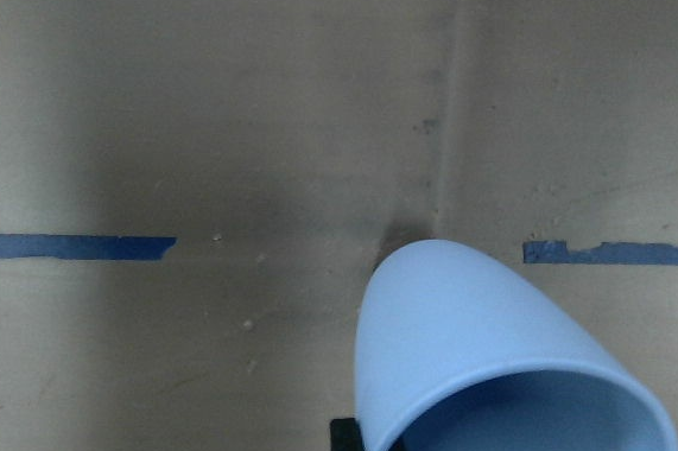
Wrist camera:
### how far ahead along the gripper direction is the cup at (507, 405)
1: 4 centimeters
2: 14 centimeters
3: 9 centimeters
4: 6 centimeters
1

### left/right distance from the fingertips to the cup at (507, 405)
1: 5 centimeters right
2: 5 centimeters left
1

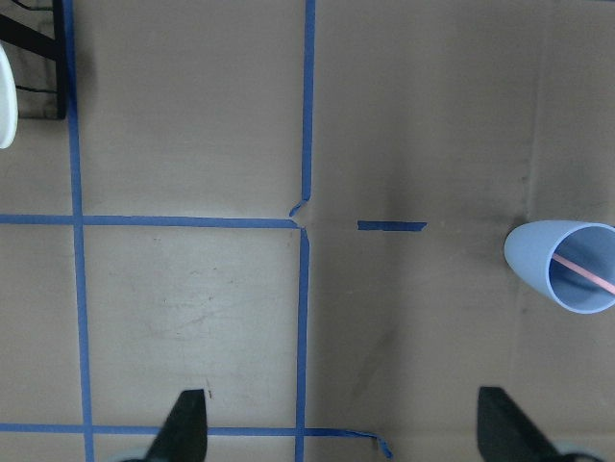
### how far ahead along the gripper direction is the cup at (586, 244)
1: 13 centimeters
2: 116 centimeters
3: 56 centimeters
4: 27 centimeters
4

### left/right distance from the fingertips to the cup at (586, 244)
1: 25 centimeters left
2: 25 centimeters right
2

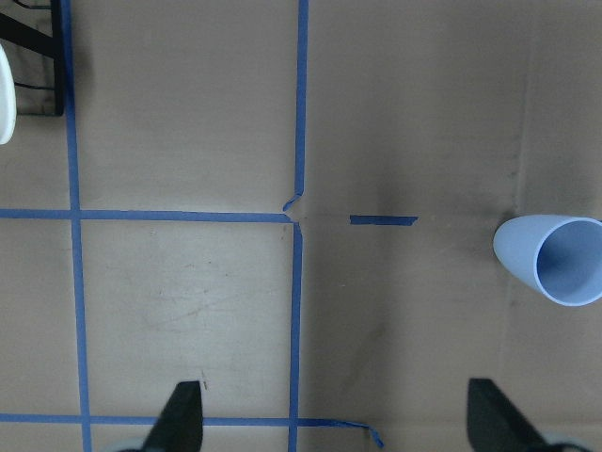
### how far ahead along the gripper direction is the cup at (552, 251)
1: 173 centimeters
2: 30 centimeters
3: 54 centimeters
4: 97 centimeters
2

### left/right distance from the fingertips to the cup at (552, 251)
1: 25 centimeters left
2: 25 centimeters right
2

